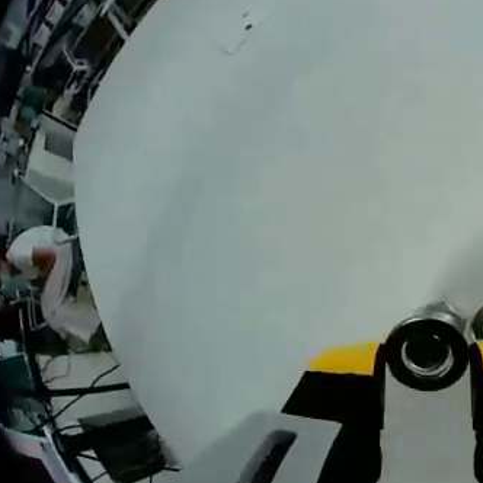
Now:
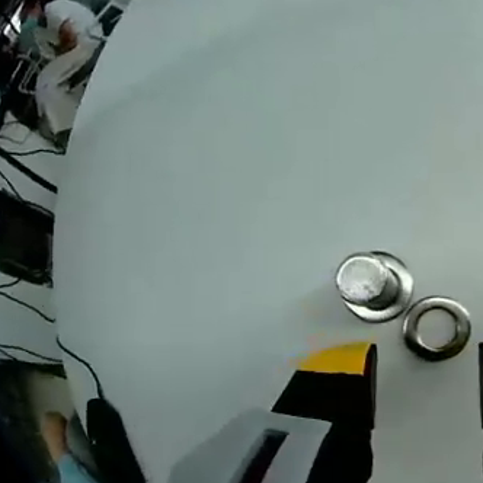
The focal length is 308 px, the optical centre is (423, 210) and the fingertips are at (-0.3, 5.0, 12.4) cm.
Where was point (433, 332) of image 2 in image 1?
out of view
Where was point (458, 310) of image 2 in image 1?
out of view
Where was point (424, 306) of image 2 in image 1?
[482, 317]
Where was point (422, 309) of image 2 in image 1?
[482, 320]
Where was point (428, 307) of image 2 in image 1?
out of view
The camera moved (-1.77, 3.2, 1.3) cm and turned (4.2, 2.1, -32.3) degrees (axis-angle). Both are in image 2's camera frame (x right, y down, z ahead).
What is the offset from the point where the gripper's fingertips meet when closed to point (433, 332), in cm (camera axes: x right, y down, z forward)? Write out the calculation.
Same point in image 1: out of view, so can't triangulate
Depth by eye ≈ 15.8 cm
Right of the camera ≈ 0.5 cm
Down from the camera ≈ 6.6 cm
From the fingertips = (right, down, depth) - fingertips = (0.5, 6.6, 15.8) - (-0.3, 5.0, 12.4) = (0.8, 1.6, 3.4) cm
If I closed now, would that point be between the fingertips? no
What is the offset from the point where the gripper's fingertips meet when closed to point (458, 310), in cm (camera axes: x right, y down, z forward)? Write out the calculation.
Same point in image 1: out of view, so can't triangulate
Depth by eye ≈ 16.0 cm
Right of the camera ≈ 1.9 cm
Down from the camera ≈ 5.4 cm
From the fingertips = (right, down, depth) - fingertips = (1.9, 5.4, 16.0) - (-0.3, 5.0, 12.4) = (2.2, 0.4, 3.6) cm
If I closed now, would that point be between the fingertips? no
